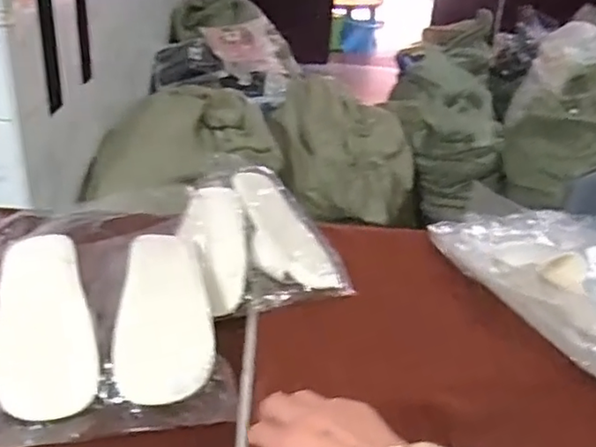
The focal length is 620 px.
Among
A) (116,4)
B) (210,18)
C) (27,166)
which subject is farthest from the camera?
(210,18)

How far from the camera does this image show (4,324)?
68.1 centimetres

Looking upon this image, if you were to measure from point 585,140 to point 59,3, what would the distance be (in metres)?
1.601

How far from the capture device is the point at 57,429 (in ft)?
1.984

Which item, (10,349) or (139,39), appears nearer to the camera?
(10,349)

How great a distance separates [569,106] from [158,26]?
5.385 ft

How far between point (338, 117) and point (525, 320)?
150.2 centimetres

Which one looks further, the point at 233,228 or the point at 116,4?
the point at 116,4

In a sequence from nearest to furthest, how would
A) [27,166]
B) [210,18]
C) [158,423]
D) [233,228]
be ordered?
1. [158,423]
2. [233,228]
3. [27,166]
4. [210,18]

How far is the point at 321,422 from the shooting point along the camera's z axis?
43.5 cm

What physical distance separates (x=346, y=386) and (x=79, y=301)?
317 millimetres

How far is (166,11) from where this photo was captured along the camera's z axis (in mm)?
2699

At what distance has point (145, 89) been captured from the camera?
243.5 centimetres

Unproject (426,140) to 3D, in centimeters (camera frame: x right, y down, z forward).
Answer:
(45.2, -29.2, 218.3)

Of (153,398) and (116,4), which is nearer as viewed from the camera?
(153,398)

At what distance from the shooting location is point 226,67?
240.9 cm

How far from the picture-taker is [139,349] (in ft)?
2.184

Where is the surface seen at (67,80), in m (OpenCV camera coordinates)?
(-0.581, -0.360, 1.567)

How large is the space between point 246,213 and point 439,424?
0.399 metres

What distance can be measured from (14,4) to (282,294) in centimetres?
89.2

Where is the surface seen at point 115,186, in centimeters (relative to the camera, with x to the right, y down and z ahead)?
(-51.0, -10.4, 173.9)

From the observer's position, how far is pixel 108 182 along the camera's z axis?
1.749m

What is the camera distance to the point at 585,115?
2.538 meters
